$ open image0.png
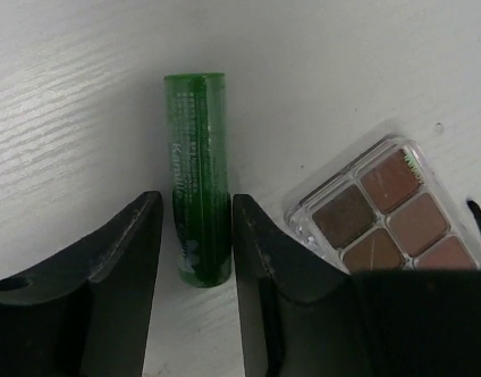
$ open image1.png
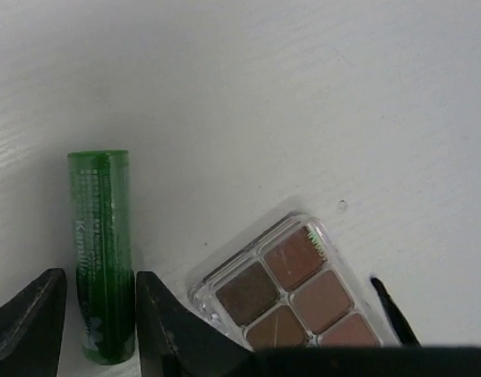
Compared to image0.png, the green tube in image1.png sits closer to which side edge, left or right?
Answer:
left
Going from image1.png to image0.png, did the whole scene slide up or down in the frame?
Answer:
up
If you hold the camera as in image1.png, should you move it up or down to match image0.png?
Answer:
down
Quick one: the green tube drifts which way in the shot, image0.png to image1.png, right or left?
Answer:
left
